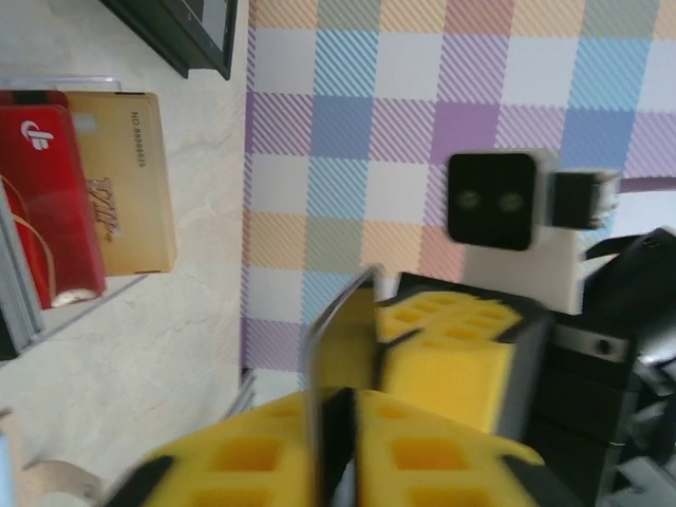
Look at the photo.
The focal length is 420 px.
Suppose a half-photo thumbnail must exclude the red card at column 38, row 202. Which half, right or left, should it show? Right.
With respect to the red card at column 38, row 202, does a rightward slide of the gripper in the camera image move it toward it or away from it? Away from it.
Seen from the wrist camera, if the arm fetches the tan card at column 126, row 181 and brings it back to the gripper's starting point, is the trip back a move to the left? No.
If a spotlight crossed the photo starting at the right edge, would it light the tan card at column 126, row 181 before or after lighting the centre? After.
